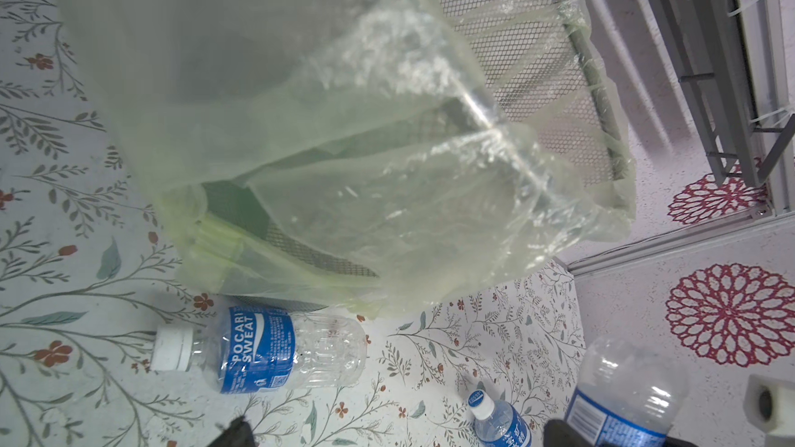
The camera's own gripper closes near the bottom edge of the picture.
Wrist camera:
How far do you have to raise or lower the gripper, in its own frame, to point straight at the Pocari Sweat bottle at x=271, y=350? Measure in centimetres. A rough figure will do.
It's 7 centimetres down in the gripper's frame.
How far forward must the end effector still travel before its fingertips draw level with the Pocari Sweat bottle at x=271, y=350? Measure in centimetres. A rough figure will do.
12 centimetres forward.
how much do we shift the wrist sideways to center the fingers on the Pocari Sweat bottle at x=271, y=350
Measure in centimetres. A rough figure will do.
That's 10 centimetres left.
